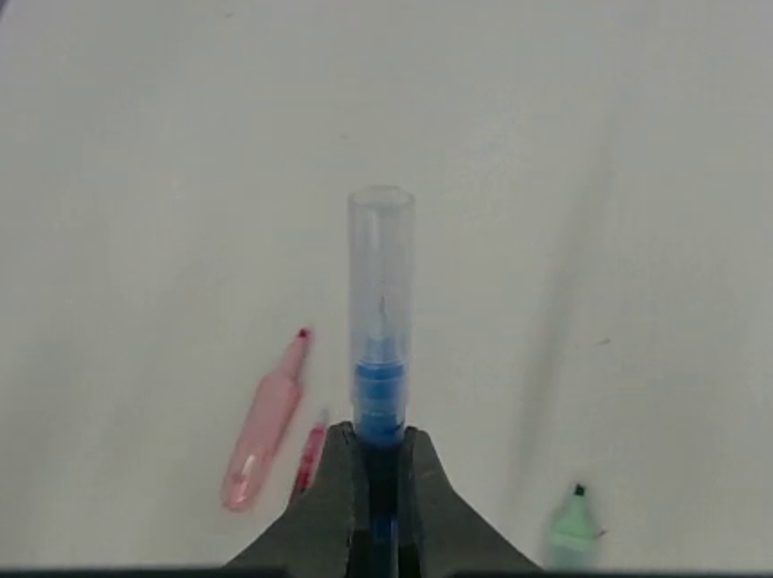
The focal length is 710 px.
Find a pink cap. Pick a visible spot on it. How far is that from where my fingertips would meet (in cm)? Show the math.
Where the fingertips would meet: pixel (386, 443), depth ≈ 14.9 cm
Pink cap: pixel (260, 429), depth ≈ 42.8 cm
Ahead = object depth − fingertip depth = 42.8 − 14.9 = 27.9 cm
Right of the fingertips ≈ -8.0 cm
Down from the fingertips ≈ 2.8 cm
Straight-line distance = √(ahead² + right² + down²) = √(27.9² + (-8.0)² + 2.8²) = 29.2 cm
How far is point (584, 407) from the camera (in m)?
0.371
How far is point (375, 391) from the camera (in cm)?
13.0
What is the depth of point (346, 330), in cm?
43.3
